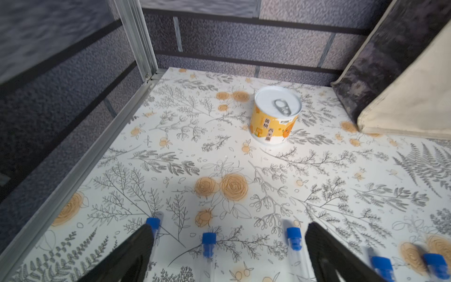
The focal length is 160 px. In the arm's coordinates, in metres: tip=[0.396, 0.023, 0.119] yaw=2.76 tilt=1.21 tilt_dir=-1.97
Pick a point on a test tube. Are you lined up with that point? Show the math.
Test tube: at (382, 266)
Going straight down, the gripper lands at: (224, 258)
Error right in the image ≈ 0.167 m
Error up in the image ≈ -0.008 m
Image right, in the arm's axes = (cos(yaw), sin(yaw)) = (cos(2.76), sin(2.76)) = (-0.928, 0.372)
Image up, in the arm's axes = (-sin(yaw), cos(yaw)) = (-0.372, -0.928)
Move = error right * image right + error up * image up = 0.167 * (-0.928, 0.372) + (-0.008) * (-0.372, -0.928) = (-0.152, 0.070) m
Goal = tip + move = (0.396, 0.023) + (-0.152, 0.070) = (0.244, 0.093) m
Length of the move = sqrt((-0.152)^2 + 0.070^2) = 0.167 m
Lined up (within 0.02 m)? 0.167 >= 0.02, so no
